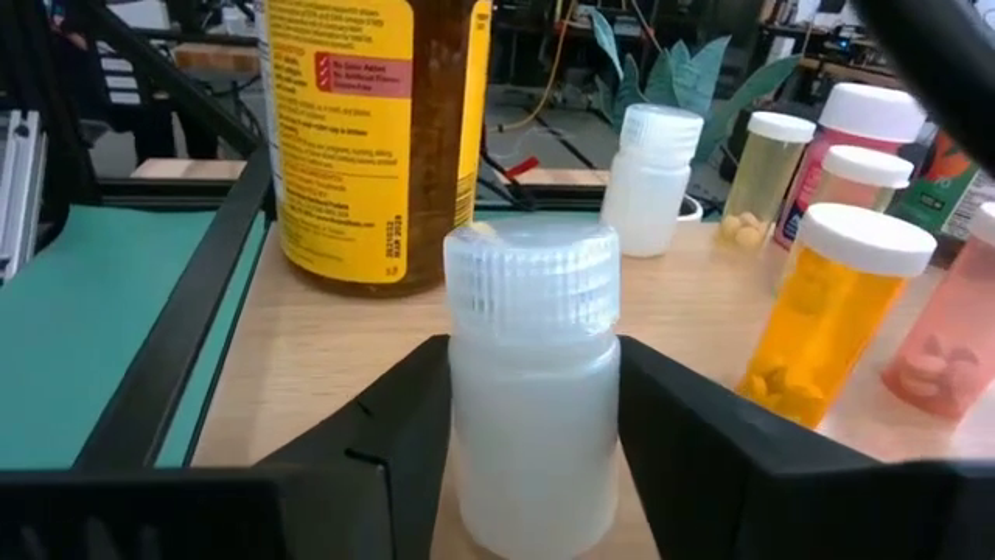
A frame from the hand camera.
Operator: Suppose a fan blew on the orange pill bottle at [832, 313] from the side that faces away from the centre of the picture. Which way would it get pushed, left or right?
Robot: left
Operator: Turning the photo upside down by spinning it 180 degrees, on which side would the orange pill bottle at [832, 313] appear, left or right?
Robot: left
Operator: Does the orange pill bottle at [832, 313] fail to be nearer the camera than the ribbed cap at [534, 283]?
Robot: yes
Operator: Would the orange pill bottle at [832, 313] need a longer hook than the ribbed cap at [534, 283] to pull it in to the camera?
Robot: yes
